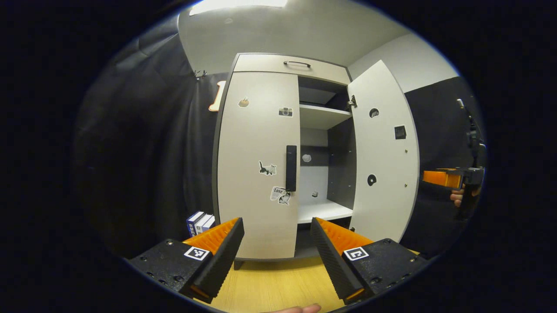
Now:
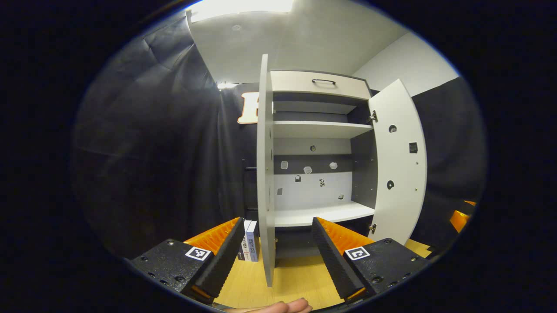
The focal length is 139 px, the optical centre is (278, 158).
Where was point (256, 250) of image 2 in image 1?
hidden
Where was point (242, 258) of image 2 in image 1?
hidden
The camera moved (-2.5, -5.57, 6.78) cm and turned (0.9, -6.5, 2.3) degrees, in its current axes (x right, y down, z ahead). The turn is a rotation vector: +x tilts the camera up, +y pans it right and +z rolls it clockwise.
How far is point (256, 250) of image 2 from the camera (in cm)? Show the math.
Match in image 1: hidden, so can't triangulate
Depth by eye ≈ 32.5 cm
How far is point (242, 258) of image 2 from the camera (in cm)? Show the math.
Match in image 1: hidden, so can't triangulate
Depth by eye ≈ 31.8 cm
